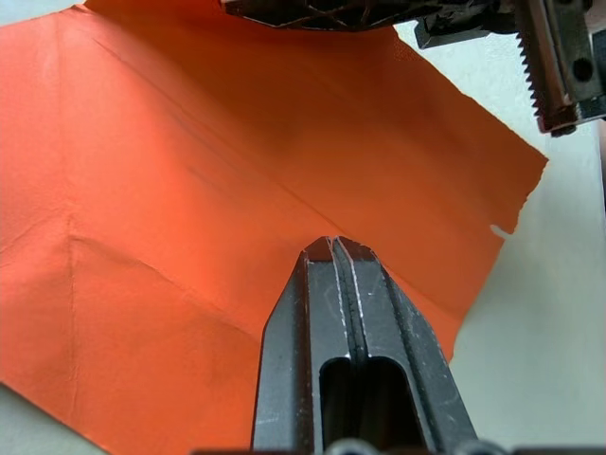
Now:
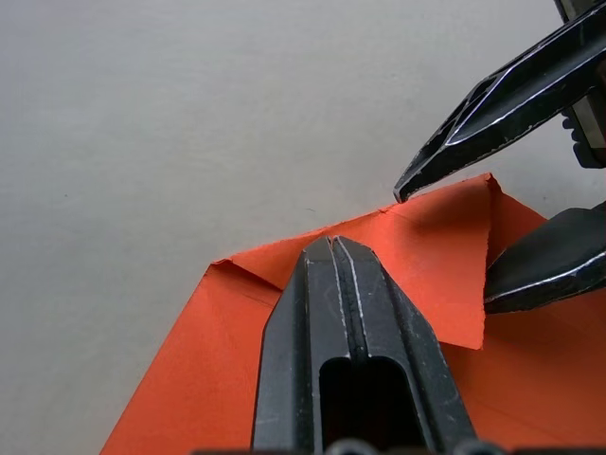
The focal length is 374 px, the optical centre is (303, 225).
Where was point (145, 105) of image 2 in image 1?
out of view
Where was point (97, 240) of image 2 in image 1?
out of view
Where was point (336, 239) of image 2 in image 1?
on the gripper
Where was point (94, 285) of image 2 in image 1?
out of view
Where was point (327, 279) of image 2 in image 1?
on the gripper
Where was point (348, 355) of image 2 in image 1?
on the gripper
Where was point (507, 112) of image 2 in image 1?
out of view
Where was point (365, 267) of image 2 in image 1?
on the gripper
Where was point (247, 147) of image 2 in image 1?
out of view
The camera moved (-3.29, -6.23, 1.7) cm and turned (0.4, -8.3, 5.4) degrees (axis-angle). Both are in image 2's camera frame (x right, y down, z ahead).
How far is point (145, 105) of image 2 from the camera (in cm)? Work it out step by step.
Same point in image 1: out of view, so can't triangulate
Estimated depth ≈ 12.8 cm
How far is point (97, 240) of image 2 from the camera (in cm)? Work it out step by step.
Same point in image 1: out of view, so can't triangulate
Estimated depth ≈ 10.7 cm
